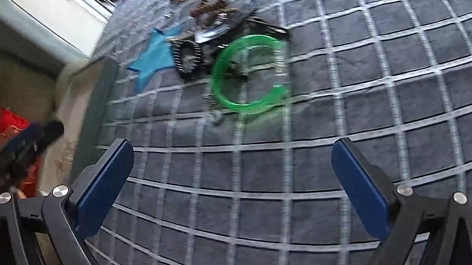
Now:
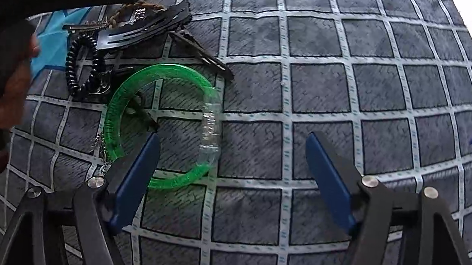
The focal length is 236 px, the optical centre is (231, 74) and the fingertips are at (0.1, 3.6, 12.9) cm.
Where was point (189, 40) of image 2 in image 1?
[260, 21]
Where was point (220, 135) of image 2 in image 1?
[289, 72]
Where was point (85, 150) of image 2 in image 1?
[197, 110]
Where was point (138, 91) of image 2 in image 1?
[231, 60]
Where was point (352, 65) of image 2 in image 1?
[368, 9]
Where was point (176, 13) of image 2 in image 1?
[247, 8]
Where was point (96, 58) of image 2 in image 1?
[198, 50]
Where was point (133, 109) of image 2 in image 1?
[229, 72]
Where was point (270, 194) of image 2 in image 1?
[326, 99]
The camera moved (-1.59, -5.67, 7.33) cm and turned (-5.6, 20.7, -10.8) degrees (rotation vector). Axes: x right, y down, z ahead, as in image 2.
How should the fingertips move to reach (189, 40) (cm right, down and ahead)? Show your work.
Match in image 1: (260, 21)
Lens distortion: small
Without the rotation = (260, 21) rotated by (5.6, -20.7, 10.8) degrees = (186, -6)
Disparity in y = -6 − 40 = -46 px
Pixels from centre = -6 − 74 = -80 px
Depth = (focal length × move down − pixels from centre × move ahead) ÷ disparity = (236 × (-5.67) − (-80) × 7.33) ÷ (-46) = (-1338.12 − (-586.4)) ÷ (-46) = -751.72 ÷ (-46) = 16.3 cm
Right of the camera = (x − centre x) × depth ÷ focal length = (189 − 231) × 16.3 ÷ 236 = -2.9 cm
Down from the camera = (y − centre y) × depth ÷ focal length = (40 − 74) × 16.3 ÷ 236 = -2.3 cm
Offset = (right, down, depth) − fingertips = (-2.9, -2.3, 16.3) − (0.1, 3.6, 12.9) = (-3.0, -5.9, 3.4) cm
Between the fingers? no
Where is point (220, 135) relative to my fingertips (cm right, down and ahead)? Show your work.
Match in image 1: (289, 72)
Lens distortion: small
Without the rotation = (289, 72) rotated by (5.6, -20.7, 10.8) degrees = (205, 52)
Disparity in y = 52 − 135 = -83 px
Pixels from centre = 52 − 74 = -22 px
Depth = (focal length × move down − pixels from centre × move ahead) ÷ disparity = (236 × (-5.67) − (-22) × 7.33) ÷ (-83) = (-1338.12 − (-161.26)) ÷ (-83) = -1176.86 ÷ (-83) = 14.2 cm
Right of the camera = (x − centre x) × depth ÷ focal length = (220 − 231) × 14.2 ÷ 236 = -0.7 cm
Down from the camera = (y − centre y) × depth ÷ focal length = (135 − 74) × 14.2 ÷ 236 = 3.7 cm
Offset = (right, down, depth) − fingertips = (-0.7, 3.7, 14.2) − (0.1, 3.6, 12.9) = (-0.8, 0.1, 1.3) cm
Between the fingers? maybe
